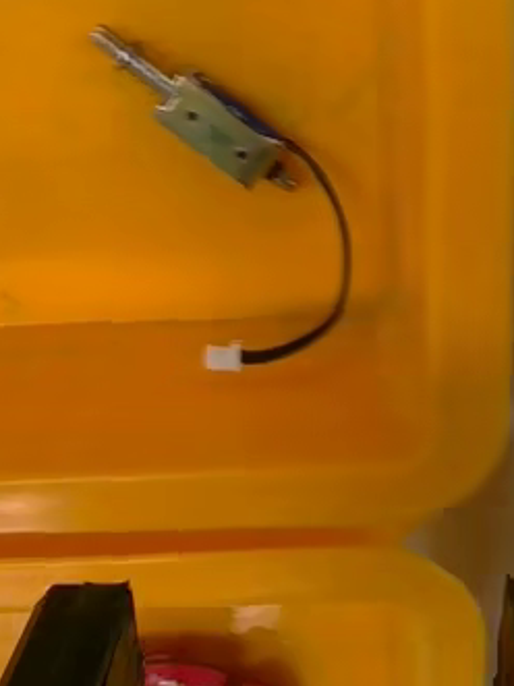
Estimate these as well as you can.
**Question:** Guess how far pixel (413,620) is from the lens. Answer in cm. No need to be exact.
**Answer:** Its depth is about 20 centimeters.

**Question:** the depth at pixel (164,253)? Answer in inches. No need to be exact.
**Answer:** Around 9 inches.

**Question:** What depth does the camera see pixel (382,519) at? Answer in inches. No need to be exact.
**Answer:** About 7 inches.

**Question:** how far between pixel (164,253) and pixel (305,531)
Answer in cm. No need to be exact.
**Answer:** approx 9 centimeters

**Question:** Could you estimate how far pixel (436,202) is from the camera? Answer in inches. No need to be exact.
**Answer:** Close to 6 inches.

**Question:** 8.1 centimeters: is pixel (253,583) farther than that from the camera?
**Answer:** yes

